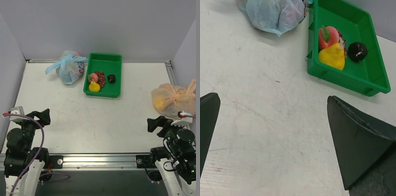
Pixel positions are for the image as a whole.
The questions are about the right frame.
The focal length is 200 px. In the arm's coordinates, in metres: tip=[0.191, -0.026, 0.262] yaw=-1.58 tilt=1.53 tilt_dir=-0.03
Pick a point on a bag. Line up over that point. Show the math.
Bag: pixel (272, 2)
Going straight down, the gripper lands at: (217, 167)
Gap right in the picture: about 0.051 m
Gap up in the picture: about 0.370 m
Picture right, in the arm's axes = (cos(yaw), sin(yaw)) = (cos(-1.58), sin(-1.58)) = (-0.009, -1.000)
Picture up, in the arm's axes = (-sin(yaw), cos(yaw)) = (1.000, -0.009)
Move = gap right * picture right + gap up * picture up = 0.051 * (-0.009, -1.000) + 0.370 * (1.000, -0.009) = (0.370, -0.054) m
New position = tip + move = (0.191, -0.026) + (0.370, -0.054) = (0.561, -0.080) m
Distance to move = sqrt(0.370^2 + (-0.054)^2) = 0.374 m
Lined up already (within 0.02 m)? 0.374 >= 0.02, so no
